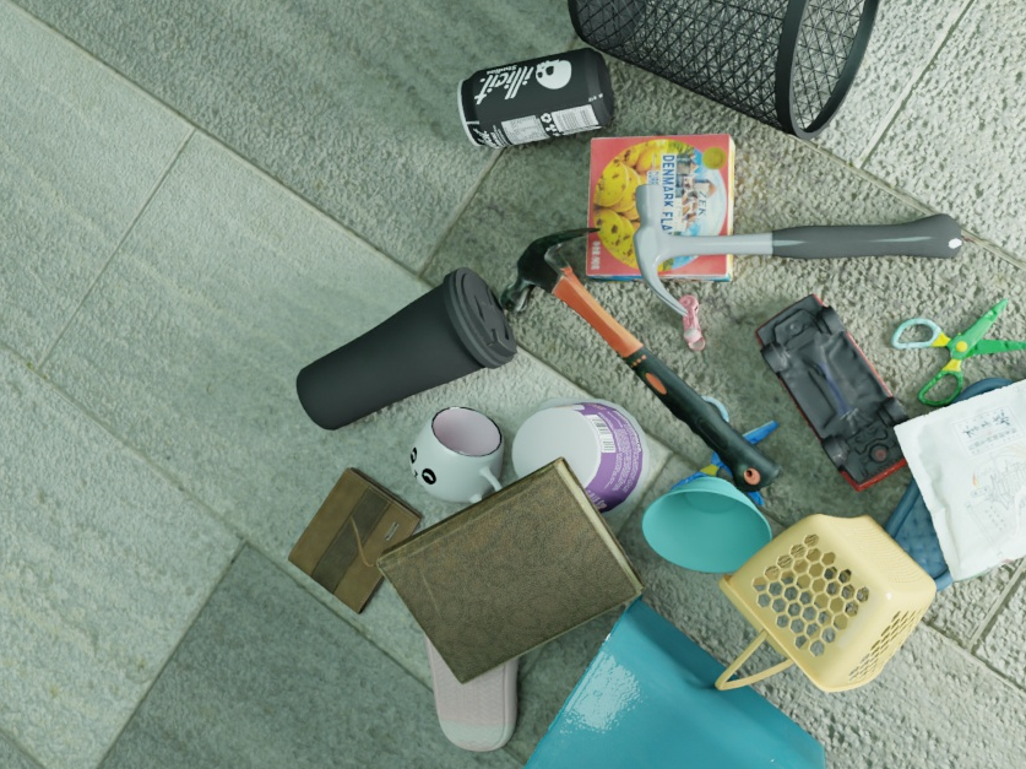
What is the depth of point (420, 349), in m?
1.08
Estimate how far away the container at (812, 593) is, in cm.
96.2
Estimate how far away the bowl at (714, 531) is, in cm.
106.0
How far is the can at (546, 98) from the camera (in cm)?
114.8
